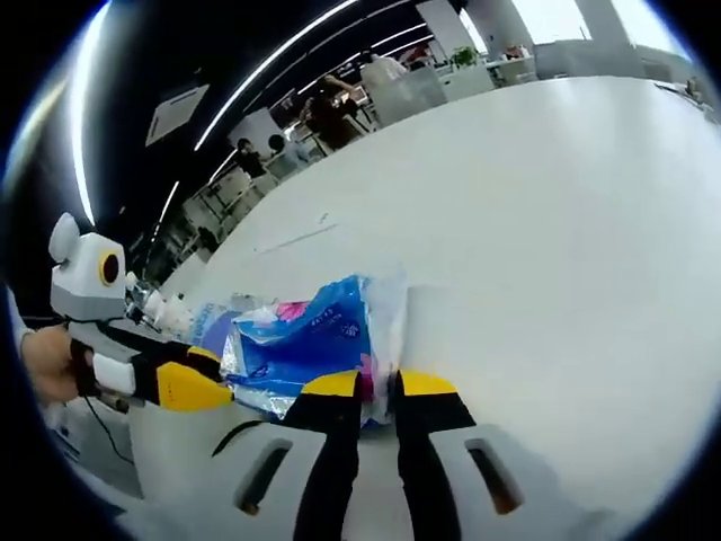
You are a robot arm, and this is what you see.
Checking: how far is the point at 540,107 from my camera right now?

about 0.286 m

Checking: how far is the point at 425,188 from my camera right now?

about 0.260 m

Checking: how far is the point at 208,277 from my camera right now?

about 0.565 m

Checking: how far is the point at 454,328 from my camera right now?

about 0.127 m

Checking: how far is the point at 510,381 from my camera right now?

about 0.089 m

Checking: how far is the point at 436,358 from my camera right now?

about 0.120 m

